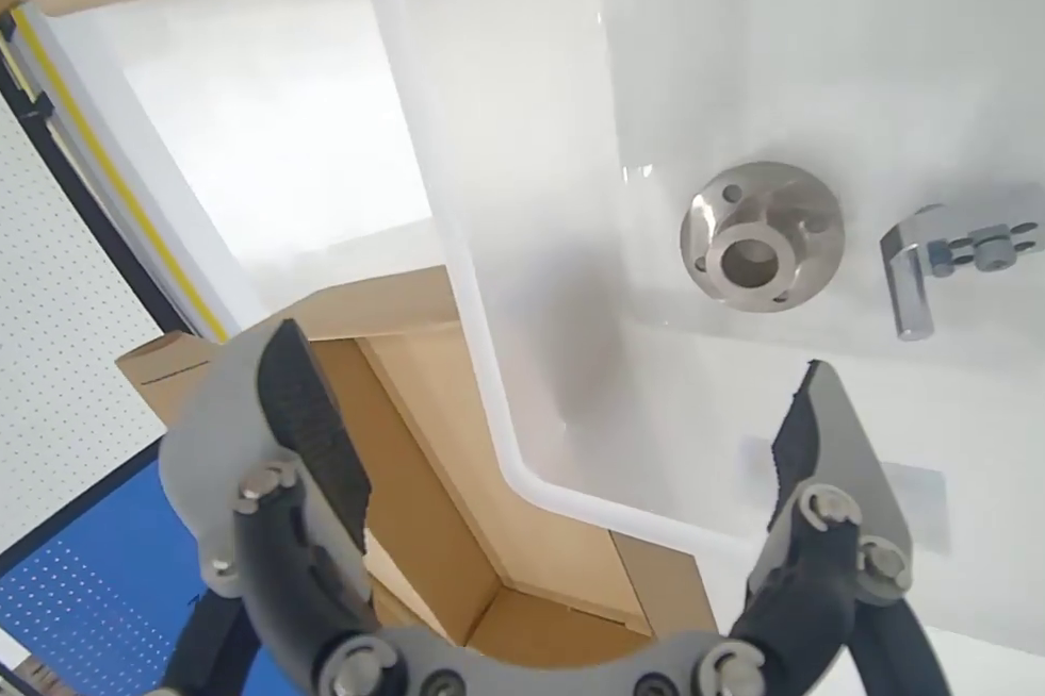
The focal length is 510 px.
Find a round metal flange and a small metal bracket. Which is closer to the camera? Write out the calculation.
Round metal flange: pixel (761, 237), depth ≈ 16.8 cm
Small metal bracket: pixel (958, 247), depth ≈ 14.4 cm
Comparison: 14.4 < 16.8
Answer: small metal bracket
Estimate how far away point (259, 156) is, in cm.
28.0
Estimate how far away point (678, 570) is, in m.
0.302
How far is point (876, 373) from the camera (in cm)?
18.8
